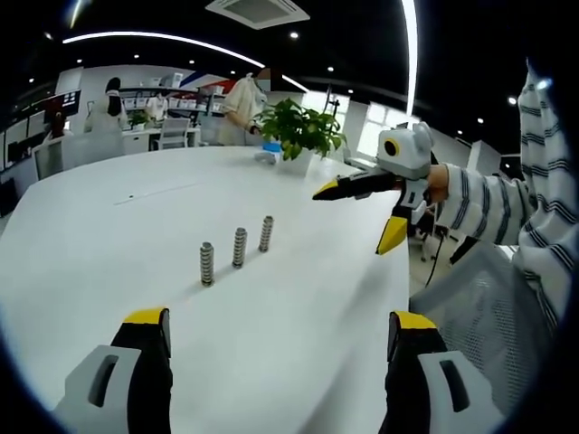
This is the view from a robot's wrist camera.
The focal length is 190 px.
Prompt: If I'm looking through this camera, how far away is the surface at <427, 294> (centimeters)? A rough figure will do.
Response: 24cm.

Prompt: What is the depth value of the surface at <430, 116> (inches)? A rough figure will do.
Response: 137in.

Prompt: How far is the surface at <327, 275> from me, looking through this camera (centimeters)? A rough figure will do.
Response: 28cm.

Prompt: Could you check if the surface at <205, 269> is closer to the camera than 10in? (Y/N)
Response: Y.

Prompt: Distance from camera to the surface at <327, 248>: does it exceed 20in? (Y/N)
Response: N.

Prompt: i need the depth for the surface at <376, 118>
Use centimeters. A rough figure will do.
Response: 441cm.

